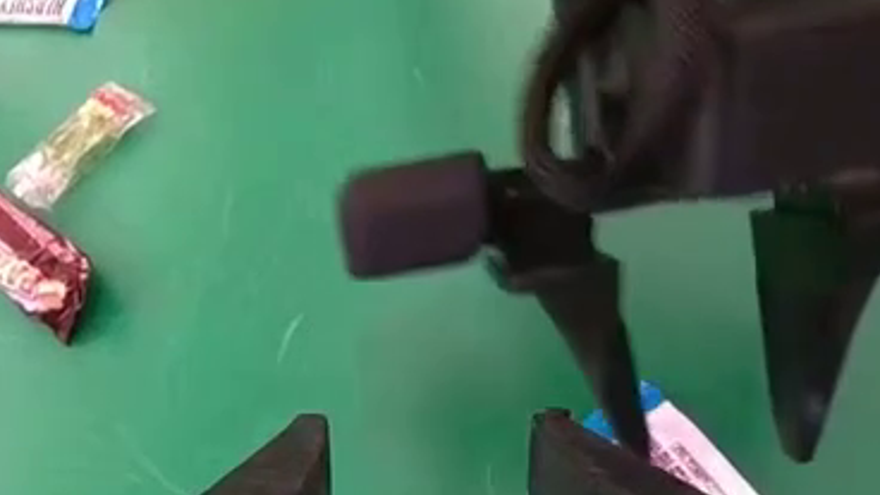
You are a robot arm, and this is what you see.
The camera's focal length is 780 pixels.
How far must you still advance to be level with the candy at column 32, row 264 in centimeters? 22.5 cm
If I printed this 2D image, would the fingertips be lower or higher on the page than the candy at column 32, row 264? Lower
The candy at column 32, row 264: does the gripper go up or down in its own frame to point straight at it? Down
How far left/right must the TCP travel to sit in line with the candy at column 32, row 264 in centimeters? Left 15.4 cm
